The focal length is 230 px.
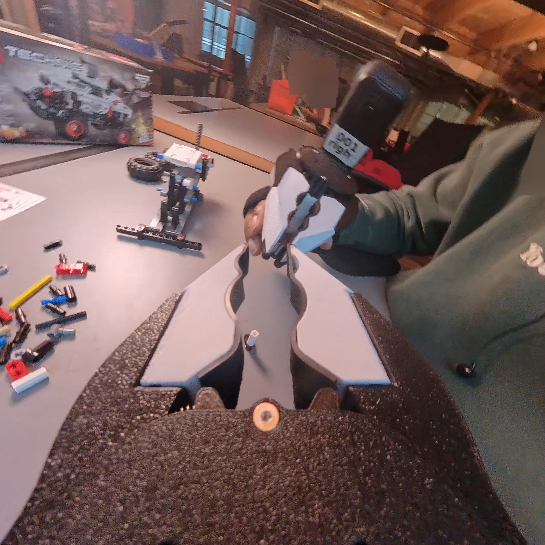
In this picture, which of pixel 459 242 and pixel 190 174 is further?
pixel 190 174

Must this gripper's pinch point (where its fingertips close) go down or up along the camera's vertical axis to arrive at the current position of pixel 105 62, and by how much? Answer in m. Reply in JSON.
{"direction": "up", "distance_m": 0.353}

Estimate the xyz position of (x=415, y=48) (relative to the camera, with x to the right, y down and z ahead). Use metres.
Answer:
(2.781, -4.338, 4.431)

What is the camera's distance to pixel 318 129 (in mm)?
3119

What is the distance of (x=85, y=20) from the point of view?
151.4 centimetres

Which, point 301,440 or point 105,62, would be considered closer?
point 301,440

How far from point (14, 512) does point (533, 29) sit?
6.609 meters

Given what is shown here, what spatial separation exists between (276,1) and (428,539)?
6810 millimetres

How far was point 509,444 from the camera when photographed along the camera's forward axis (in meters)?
0.177

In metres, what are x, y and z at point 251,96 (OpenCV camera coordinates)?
(-0.282, -2.378, 3.087)

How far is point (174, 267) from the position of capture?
27.5 centimetres

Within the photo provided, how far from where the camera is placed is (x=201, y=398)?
0.059 m

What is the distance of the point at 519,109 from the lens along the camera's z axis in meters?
4.621

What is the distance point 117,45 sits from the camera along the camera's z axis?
220.8 centimetres

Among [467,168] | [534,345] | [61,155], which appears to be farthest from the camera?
[61,155]

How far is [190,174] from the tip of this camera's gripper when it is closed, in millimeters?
300

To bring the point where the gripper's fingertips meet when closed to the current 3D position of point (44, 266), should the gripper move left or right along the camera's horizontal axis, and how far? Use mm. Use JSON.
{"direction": "left", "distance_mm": 221}

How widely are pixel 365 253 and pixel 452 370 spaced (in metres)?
0.240

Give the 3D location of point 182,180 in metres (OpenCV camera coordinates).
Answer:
(-0.127, -0.130, 0.324)

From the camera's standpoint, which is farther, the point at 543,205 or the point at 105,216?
the point at 105,216

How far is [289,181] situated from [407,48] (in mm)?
6600

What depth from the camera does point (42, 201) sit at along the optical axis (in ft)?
0.943

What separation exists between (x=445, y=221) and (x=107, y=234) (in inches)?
19.66

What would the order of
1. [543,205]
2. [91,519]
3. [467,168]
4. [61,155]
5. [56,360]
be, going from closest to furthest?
1. [91,519]
2. [56,360]
3. [543,205]
4. [467,168]
5. [61,155]

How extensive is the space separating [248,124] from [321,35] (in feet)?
18.633

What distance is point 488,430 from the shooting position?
0.190 metres

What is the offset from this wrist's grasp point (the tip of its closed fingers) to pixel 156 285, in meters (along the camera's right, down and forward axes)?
(-0.126, 0.028, 0.094)
